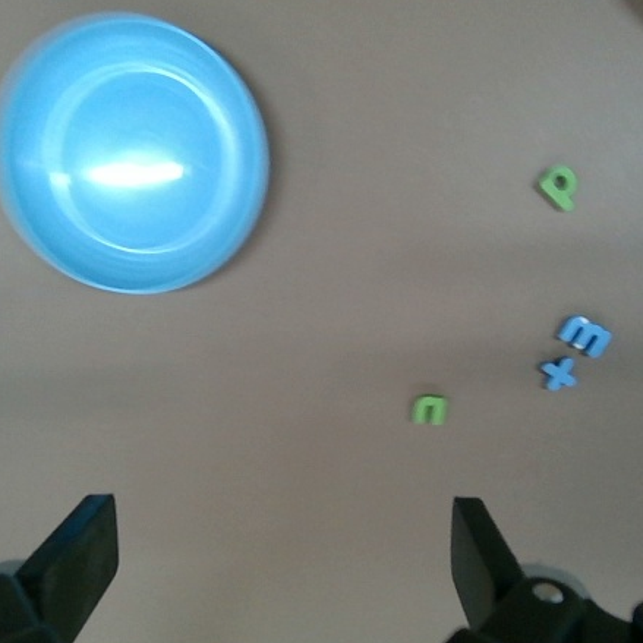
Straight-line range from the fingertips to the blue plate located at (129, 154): 35.6cm.
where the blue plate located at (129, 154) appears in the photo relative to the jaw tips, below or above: Above.
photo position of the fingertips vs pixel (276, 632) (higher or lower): Higher.
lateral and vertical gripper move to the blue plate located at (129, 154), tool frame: Left: 13.7cm, up: 16.0cm.
